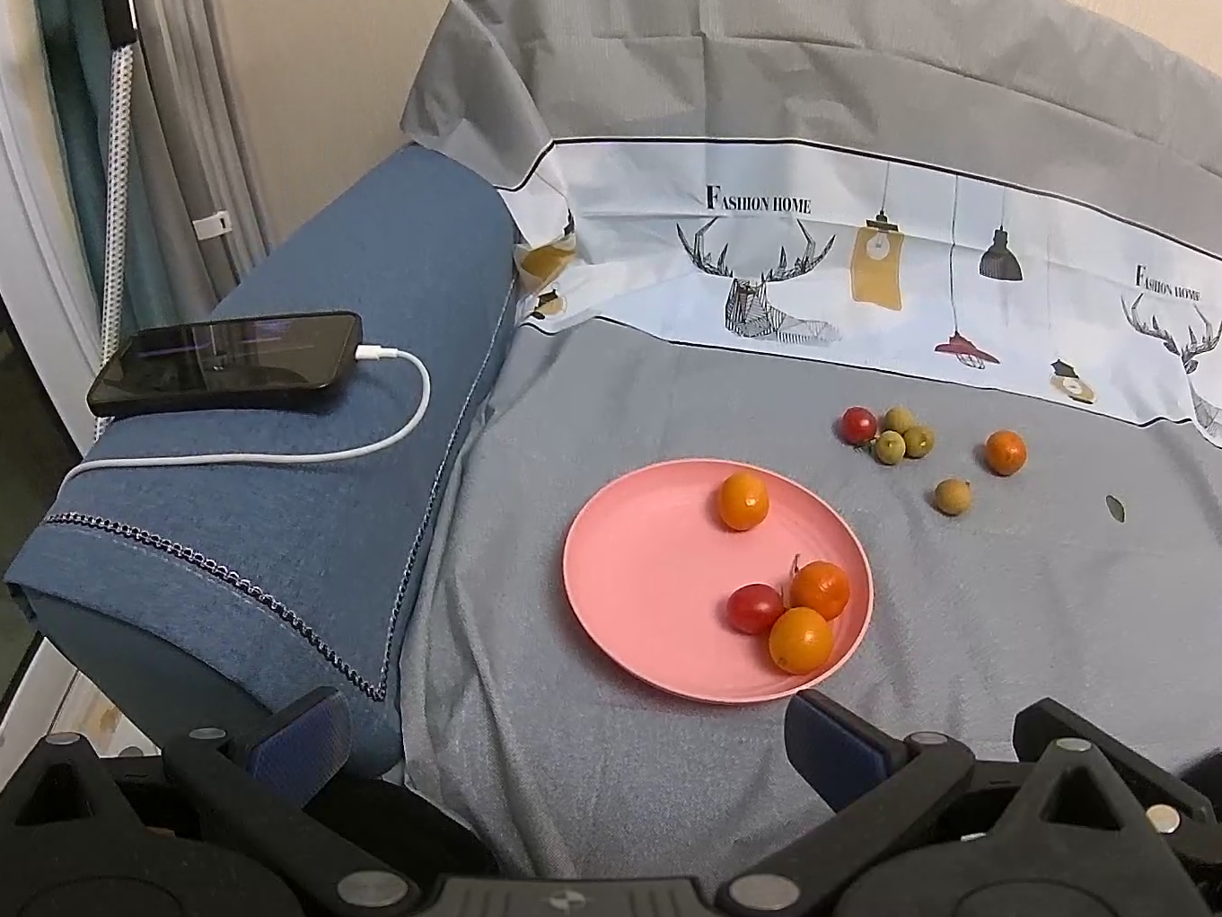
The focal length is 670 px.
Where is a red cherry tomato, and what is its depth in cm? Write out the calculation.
Location: (751, 607)
Edges: (728, 618), (781, 600)
Size in pixels = sqrt((781 - 728)^2 + (618 - 600)^2) = 56 px
Actual size: about 3.4 cm
Distance from the camera = focal length * actual size / size in pixels = 670 * 3.4 / 56 = 40.7 cm
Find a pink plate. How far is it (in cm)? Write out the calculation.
Location: (652, 562)
Edges: (564, 553), (871, 609)
Size in pixels = sqrt((871 - 564)^2 + (609 - 553)^2) = 312 px
Actual size: about 19.6 cm
Distance from the camera = focal length * actual size / size in pixels = 670 * 19.6 / 312 = 42.1 cm
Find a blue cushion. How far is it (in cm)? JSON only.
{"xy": [173, 583], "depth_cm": 24.1}
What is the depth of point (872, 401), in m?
0.559
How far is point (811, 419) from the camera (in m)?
0.546
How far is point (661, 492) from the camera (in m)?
0.470
